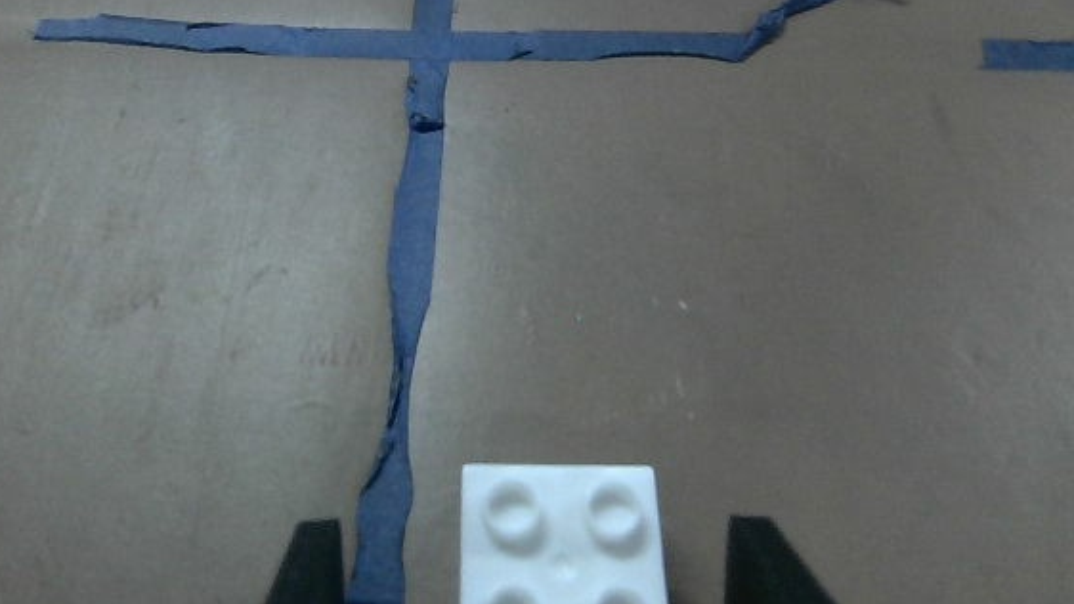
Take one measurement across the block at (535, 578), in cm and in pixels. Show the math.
True span: about 3.1 cm
Opposite edges: (461, 578), (664, 578)
Span in the image = 664 - 461 = 203 px
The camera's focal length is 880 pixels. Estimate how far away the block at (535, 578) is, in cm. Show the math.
Distance = focal length * true span / span in the image = 880 * 3.1 / 203 = 13.4 cm
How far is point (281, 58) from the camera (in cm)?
22.2
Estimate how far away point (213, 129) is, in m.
0.211
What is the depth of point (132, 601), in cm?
15.5
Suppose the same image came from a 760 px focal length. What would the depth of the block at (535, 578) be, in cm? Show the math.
Distance = focal length * true span / span in the image = 760 * 3.1 / 203 = 11.6 cm
